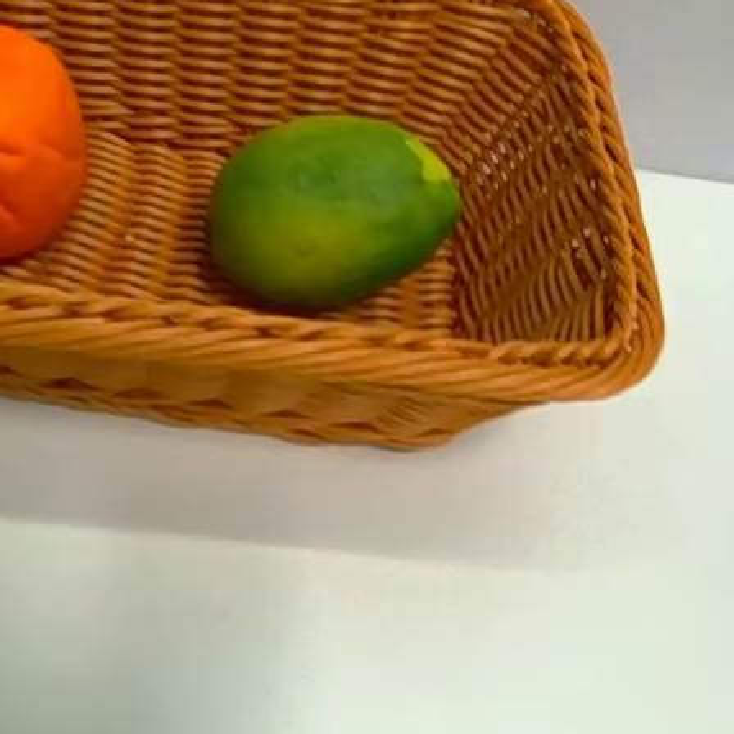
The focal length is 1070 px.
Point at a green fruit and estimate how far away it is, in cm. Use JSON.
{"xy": [335, 210], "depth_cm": 34.5}
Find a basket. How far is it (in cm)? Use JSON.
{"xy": [225, 33], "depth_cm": 41.7}
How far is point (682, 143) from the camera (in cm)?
48.8
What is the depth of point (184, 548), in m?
0.34
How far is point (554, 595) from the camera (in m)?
0.35
